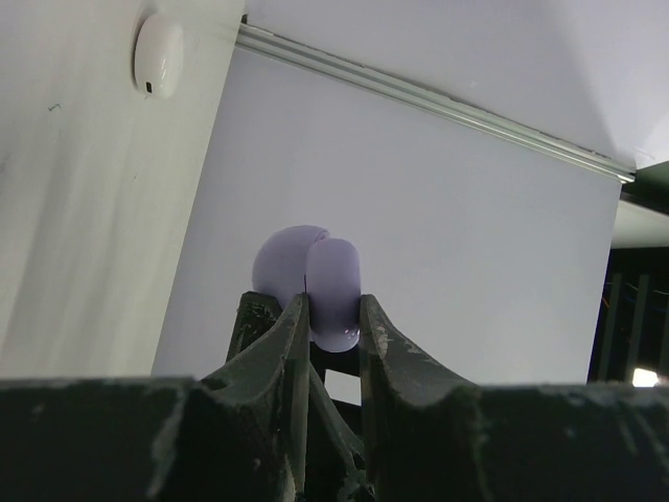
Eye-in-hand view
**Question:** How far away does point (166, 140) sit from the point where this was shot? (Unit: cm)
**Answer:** About 35.9 cm.

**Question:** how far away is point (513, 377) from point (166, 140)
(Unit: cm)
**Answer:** They're about 79.7 cm apart.

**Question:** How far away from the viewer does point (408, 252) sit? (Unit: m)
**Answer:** That's 0.799 m.

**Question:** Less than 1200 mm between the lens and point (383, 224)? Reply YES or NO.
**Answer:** YES

